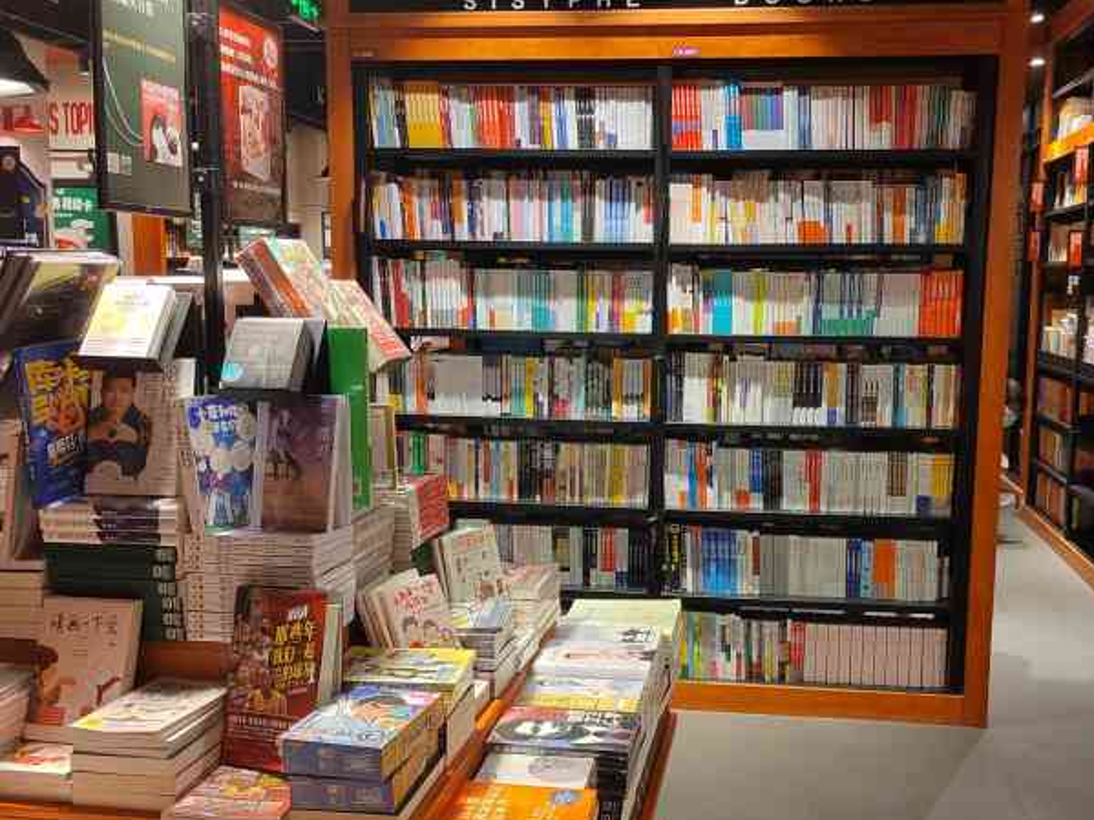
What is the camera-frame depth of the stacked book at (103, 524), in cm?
195.7
